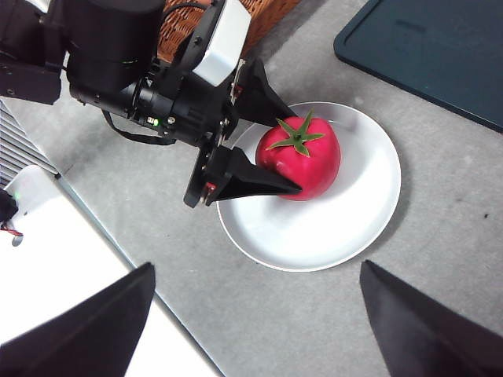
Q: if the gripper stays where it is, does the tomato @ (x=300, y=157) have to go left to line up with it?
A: yes
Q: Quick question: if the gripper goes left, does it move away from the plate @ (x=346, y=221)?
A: yes
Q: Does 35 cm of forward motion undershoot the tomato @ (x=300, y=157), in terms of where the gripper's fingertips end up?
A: no
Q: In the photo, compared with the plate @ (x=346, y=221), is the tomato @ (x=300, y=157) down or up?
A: up
